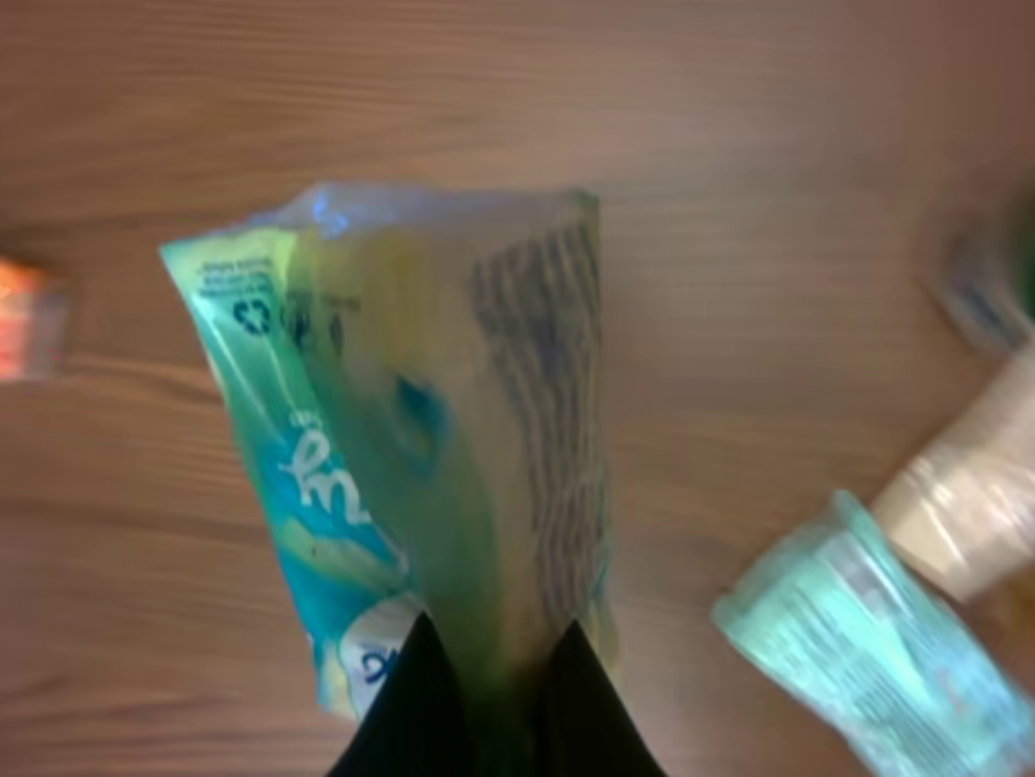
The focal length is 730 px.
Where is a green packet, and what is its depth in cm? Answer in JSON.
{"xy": [826, 615], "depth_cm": 30.2}
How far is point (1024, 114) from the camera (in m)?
0.29
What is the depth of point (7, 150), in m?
0.32
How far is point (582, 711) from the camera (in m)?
0.07
